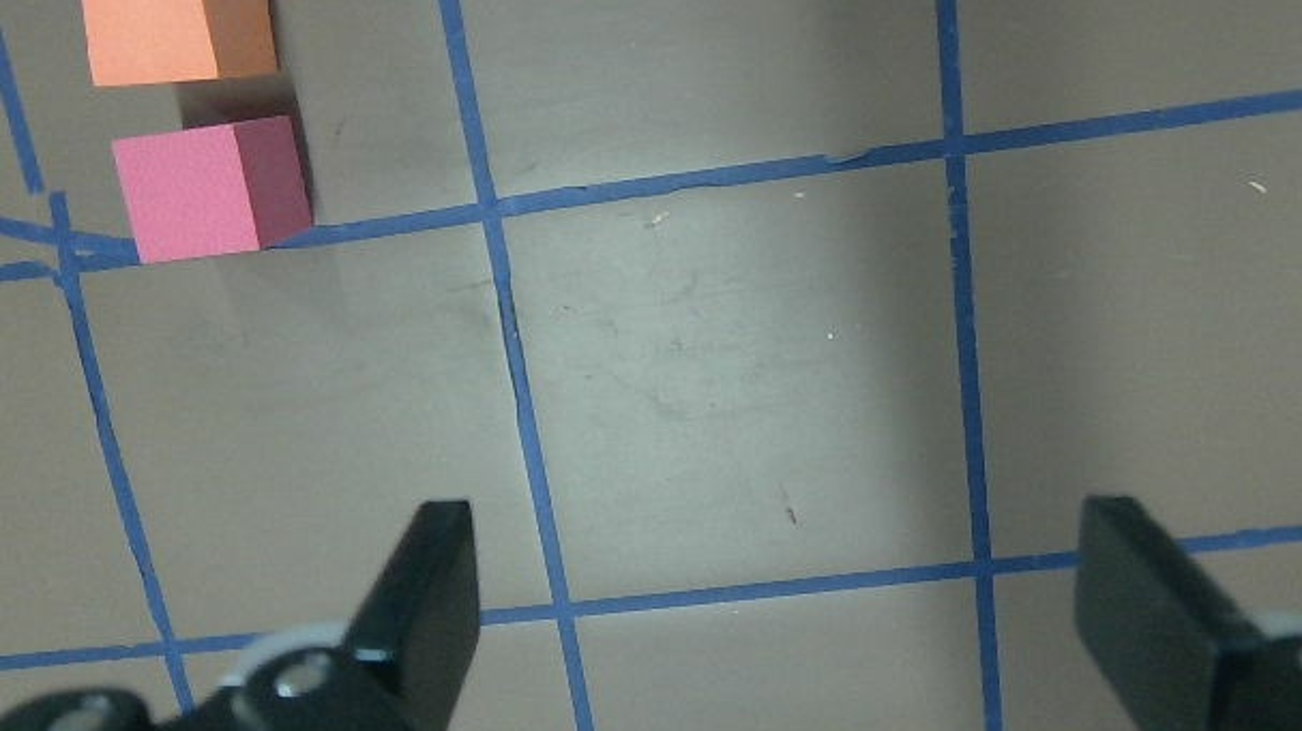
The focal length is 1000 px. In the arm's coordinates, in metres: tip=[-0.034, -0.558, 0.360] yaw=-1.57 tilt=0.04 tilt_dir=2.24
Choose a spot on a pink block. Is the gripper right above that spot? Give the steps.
Pink block: at (217, 187)
Going straight down, the gripper lands at: (765, 181)
Offset right in the image ≈ -0.255 m
Offset up in the image ≈ 0.010 m
Image right, in the arm's axes = (cos(yaw), sin(yaw)) = (cos(-1.57), sin(-1.57)) = (0.001, -1.000)
Image up, in the arm's axes = (-sin(yaw), cos(yaw)) = (1.000, 0.001)
Move = offset right * image right + offset up * image up = -0.255 * (0.001, -1.000) + 0.010 * (1.000, 0.001) = (0.010, 0.255) m
New position = tip + move = (-0.034, -0.558) + (0.010, 0.255) = (-0.024, -0.303) m
Distance to move = sqrt(0.010^2 + 0.255^2) = 0.255 m
Lined up (within 0.02 m)? 0.255 >= 0.02, so no
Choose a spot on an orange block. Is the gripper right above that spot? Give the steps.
Orange block: at (174, 5)
Going straight down, the gripper lands at: (765, 181)
Offset right in the image ≈ -0.262 m
Offset up in the image ≈ 0.092 m
Image right, in the arm's axes = (cos(yaw), sin(yaw)) = (cos(-1.57), sin(-1.57)) = (0.001, -1.000)
Image up, in the arm's axes = (-sin(yaw), cos(yaw)) = (1.000, 0.001)
Move = offset right * image right + offset up * image up = -0.262 * (0.001, -1.000) + 0.092 * (1.000, 0.001) = (0.092, 0.262) m
New position = tip + move = (-0.034, -0.558) + (0.092, 0.262) = (0.058, -0.296) m
Distance to move = sqrt(0.092^2 + 0.262^2) = 0.278 m
Lined up (within 0.02 m)? 0.278 >= 0.02, so no
